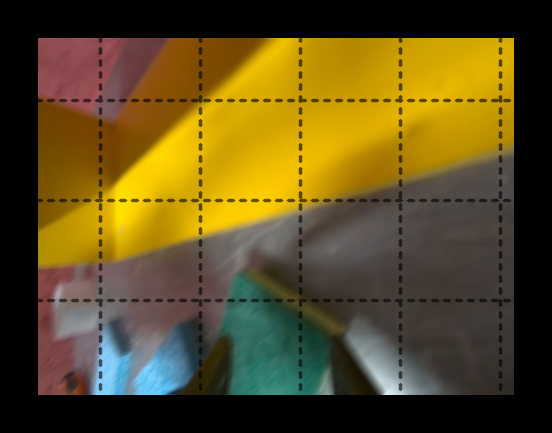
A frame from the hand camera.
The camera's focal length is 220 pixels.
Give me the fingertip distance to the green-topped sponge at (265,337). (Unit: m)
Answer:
0.026
